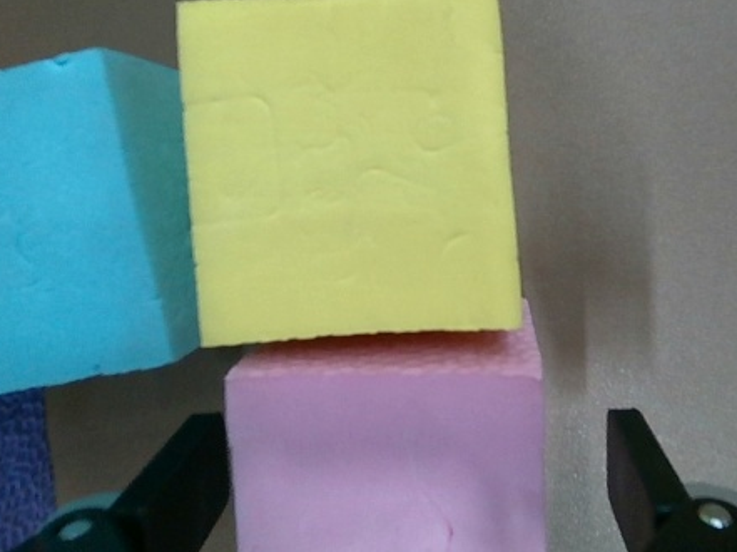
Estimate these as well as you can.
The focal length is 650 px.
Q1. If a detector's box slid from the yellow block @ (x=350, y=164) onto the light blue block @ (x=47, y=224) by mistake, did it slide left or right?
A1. left

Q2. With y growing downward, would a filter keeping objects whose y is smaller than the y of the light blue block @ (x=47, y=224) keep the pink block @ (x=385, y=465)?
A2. no

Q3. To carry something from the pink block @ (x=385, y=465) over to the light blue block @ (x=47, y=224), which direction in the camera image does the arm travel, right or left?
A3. left

